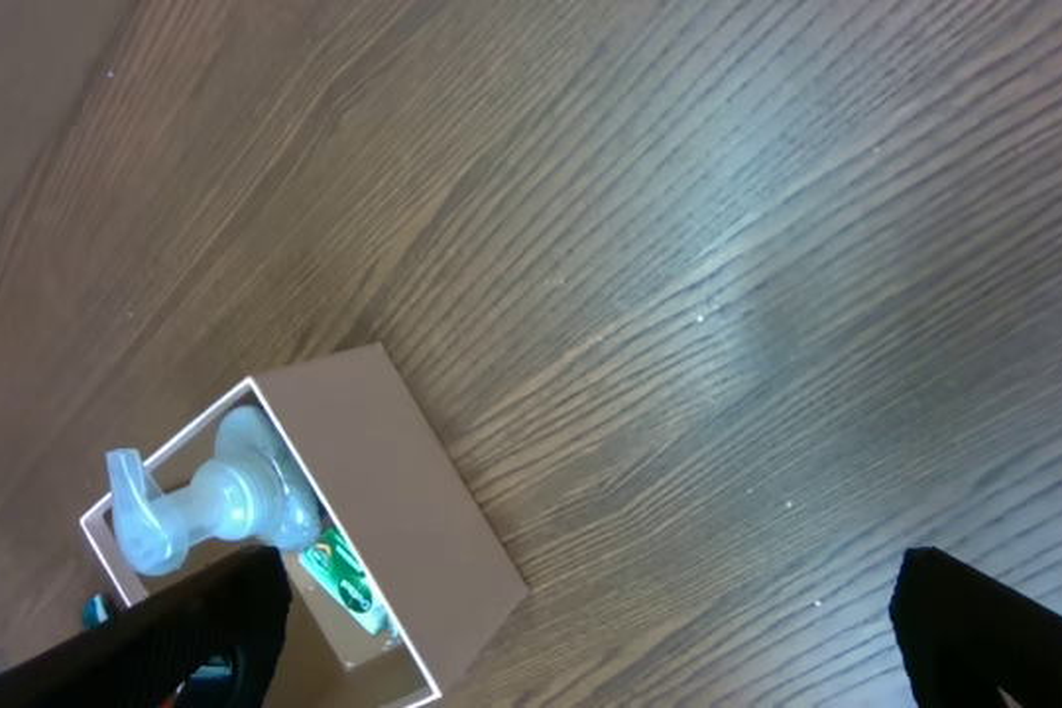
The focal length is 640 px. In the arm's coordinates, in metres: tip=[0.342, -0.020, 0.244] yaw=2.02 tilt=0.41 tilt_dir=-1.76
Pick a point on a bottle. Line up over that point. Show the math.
Bottle: at (246, 498)
Going straight down, the gripper lands at: (744, 332)
Gap right in the picture ~ -0.221 m
Gap up in the picture ~ -0.078 m
Picture right, in the arm's axes = (cos(yaw), sin(yaw)) = (cos(2.02), sin(2.02)) = (-0.434, 0.901)
Picture up, in the arm's axes = (-sin(yaw), cos(yaw)) = (-0.901, -0.434)
Move = gap right * picture right + gap up * picture up = -0.221 * (-0.434, 0.901) + (-0.078) * (-0.901, -0.434) = (0.166, -0.165) m
New position = tip + move = (0.342, -0.020) + (0.166, -0.165) = (0.508, -0.185) m
Length of the move = sqrt(0.166**2 + (-0.165)**2) = 0.234 m
Lined up before moving (within 0.02 m)? 0.234 >= 0.02, so no
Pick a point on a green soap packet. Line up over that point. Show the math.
Green soap packet: at (331, 561)
Going straight down, the gripper lands at: (744, 332)
Gap right in the picture ~ -0.257 m
Gap up in the picture ~ -0.167 m
Picture right, in the arm's axes = (cos(yaw), sin(yaw)) = (cos(2.02), sin(2.02)) = (-0.434, 0.901)
Picture up, in the arm's axes = (-sin(yaw), cos(yaw)) = (-0.901, -0.434)
Move = gap right * picture right + gap up * picture up = -0.257 * (-0.434, 0.901) + (-0.167) * (-0.901, -0.434) = (0.262, -0.159) m
New position = tip + move = (0.342, -0.020) + (0.262, -0.159) = (0.604, -0.179) m
Length of the move = sqrt(0.262**2 + (-0.159)**2) = 0.306 m
Lined up before moving (within 0.02 m)? 0.306 >= 0.02, so no
